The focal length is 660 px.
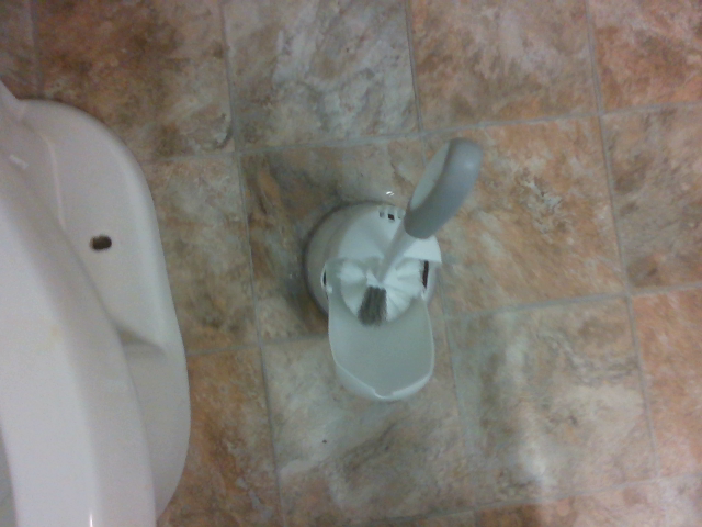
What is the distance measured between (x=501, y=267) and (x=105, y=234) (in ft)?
1.333

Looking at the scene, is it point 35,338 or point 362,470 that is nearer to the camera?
point 35,338

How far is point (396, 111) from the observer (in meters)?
0.711

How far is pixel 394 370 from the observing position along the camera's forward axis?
547 mm

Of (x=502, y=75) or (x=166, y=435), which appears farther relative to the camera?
(x=502, y=75)

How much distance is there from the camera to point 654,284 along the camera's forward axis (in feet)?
2.340

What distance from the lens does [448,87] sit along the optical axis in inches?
28.12

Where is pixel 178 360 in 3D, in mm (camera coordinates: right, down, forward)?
(-173, 103, 661)

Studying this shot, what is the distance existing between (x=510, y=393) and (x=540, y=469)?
3.23 inches

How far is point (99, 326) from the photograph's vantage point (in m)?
0.351

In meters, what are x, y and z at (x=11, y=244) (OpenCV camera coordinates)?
(-0.166, -0.006, 0.327)

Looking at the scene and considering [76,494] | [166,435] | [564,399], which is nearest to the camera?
[76,494]

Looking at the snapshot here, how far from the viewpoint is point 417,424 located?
688 millimetres

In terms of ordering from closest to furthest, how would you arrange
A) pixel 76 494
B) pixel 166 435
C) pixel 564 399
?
pixel 76 494 → pixel 166 435 → pixel 564 399

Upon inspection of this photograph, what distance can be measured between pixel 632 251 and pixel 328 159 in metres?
0.338

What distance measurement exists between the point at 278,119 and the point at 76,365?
0.434 meters

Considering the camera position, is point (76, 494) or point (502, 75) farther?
point (502, 75)

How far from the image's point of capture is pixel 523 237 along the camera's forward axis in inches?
27.87

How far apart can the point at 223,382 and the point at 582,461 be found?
380 mm

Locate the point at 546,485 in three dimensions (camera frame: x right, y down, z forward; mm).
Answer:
(199, 236, 690)

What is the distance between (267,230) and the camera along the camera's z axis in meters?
0.695

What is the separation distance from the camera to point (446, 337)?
697 millimetres

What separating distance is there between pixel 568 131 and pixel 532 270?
15.6cm
